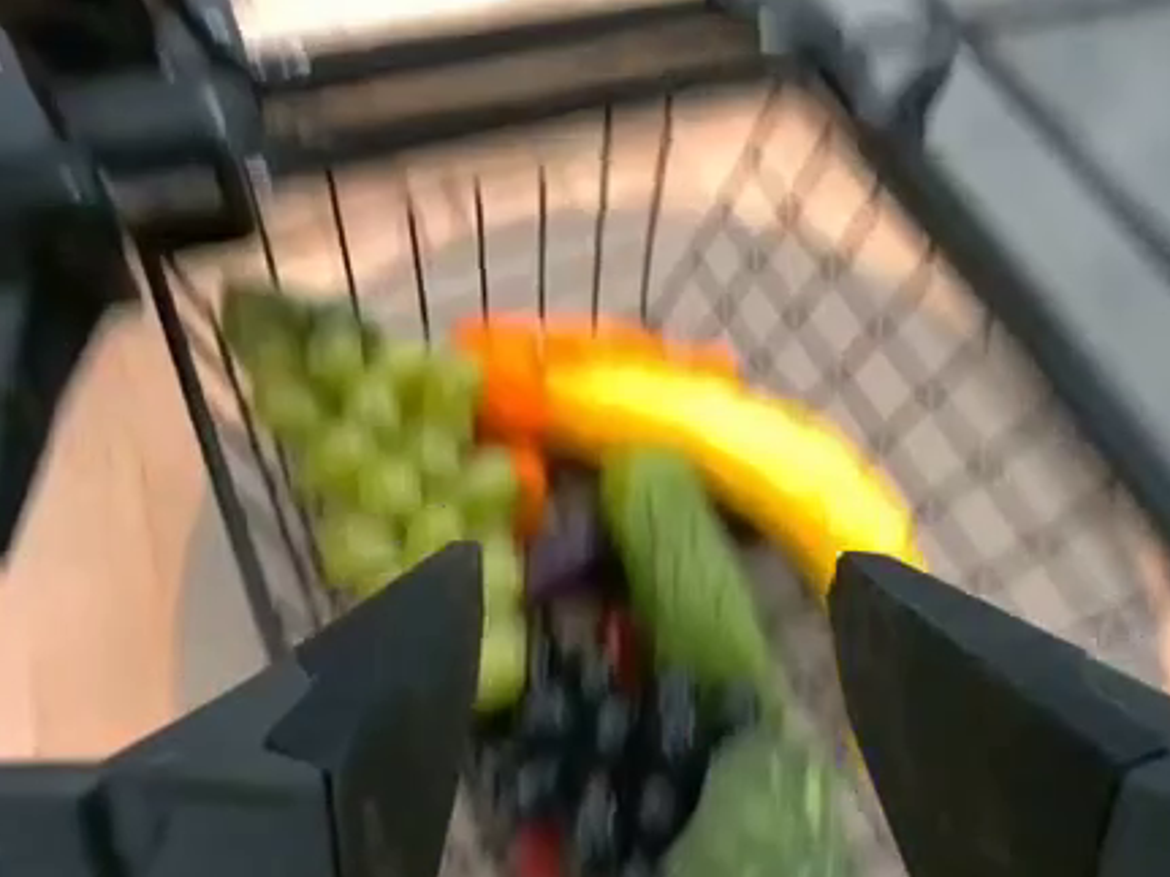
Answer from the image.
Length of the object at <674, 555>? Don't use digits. eighty-two millimetres
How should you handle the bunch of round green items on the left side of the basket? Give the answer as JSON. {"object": "bunch of round green items", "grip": "gentle", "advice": "Close the jaws slowly around the bunch and lift it steadily so that no pieces are squeezed or pulled off."}
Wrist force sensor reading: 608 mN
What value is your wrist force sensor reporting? My wrist force sensor is reporting 608 mN.
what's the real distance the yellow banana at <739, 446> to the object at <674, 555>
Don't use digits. forty-nine millimetres
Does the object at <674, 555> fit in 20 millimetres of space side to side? no
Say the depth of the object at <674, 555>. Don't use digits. two hundred seventy-three millimetres
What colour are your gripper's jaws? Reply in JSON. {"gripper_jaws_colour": "dark grey"}
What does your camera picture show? A blurry view between two dark gripper jaws of a wire basket holding colourful fruit and vegetables, including a bunch of green grapes and a long curved yellow item.
